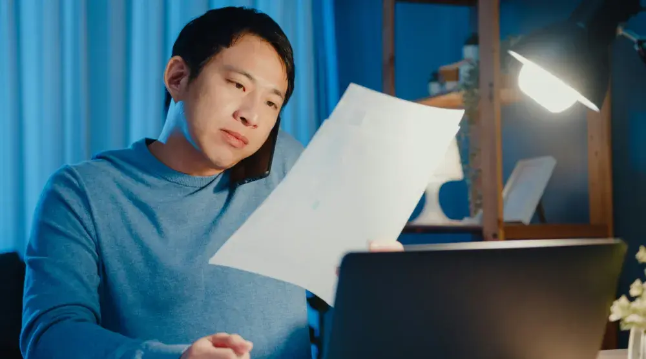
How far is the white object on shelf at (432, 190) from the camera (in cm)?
212.5
